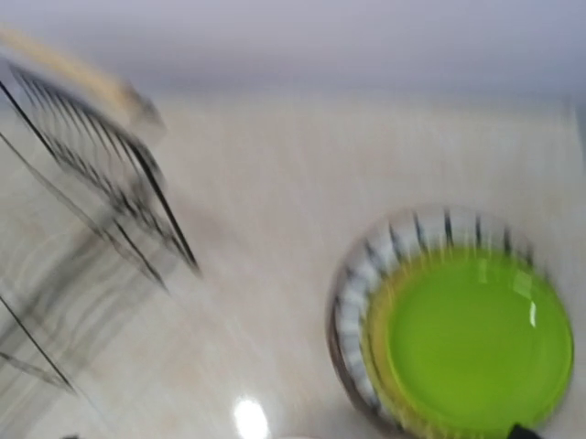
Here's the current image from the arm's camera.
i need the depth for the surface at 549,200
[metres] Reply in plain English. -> From where the picture was taken, the surface at 549,200 is about 0.463 metres away.
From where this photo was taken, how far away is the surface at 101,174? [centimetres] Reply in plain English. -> The estimated depth of the surface at 101,174 from the camera is 57.7 centimetres.
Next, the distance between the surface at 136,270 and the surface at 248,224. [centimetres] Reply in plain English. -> Measured point to point, the surface at 136,270 and the surface at 248,224 are 13.2 centimetres apart.
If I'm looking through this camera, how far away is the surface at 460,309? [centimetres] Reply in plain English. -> The camera sees the surface at 460,309 at a depth of 37.7 centimetres.
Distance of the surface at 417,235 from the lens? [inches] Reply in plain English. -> The distance from the camera to the surface at 417,235 is 17.2 inches.
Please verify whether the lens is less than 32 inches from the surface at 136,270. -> yep
